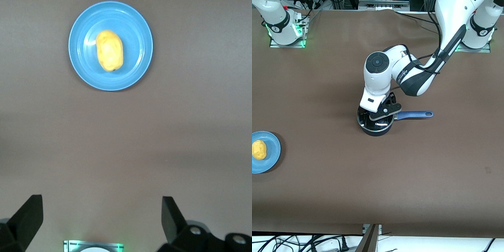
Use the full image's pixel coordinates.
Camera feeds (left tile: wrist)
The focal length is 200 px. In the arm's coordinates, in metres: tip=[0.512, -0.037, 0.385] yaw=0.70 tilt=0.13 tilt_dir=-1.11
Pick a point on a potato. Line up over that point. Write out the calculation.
Potato: pixel (109, 50)
Where the gripper would land: (116, 115)
Offset right in the image ≈ -0.010 m
Offset up in the image ≈ 0.155 m
Image right, in the arm's axes = (cos(yaw), sin(yaw)) = (cos(0.70), sin(0.70)) = (0.765, 0.644)
Image up, in the arm's axes = (-sin(yaw), cos(yaw)) = (-0.644, 0.765)
Move = offset right × image right + offset up × image up = -0.010 × (0.765, 0.644) + 0.155 × (-0.644, 0.765) = (-0.107, 0.112) m
Goal = tip + move = (0.512, -0.037) + (-0.107, 0.112) = (0.405, 0.075) m
Length of the move = √((-0.107)² + 0.112²) = 0.155 m
Lined up to begin with (within 0.02 m)? 0.155 ≥ 0.02, so no
